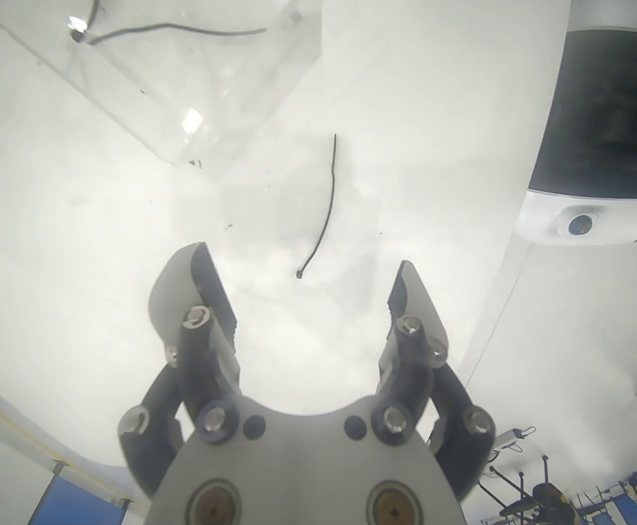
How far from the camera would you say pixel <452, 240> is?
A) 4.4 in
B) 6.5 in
B)
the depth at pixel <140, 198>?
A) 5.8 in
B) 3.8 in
A)
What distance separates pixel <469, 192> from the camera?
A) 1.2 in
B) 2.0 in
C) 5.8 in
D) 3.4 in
C)
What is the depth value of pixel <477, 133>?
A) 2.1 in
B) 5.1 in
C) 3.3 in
B)
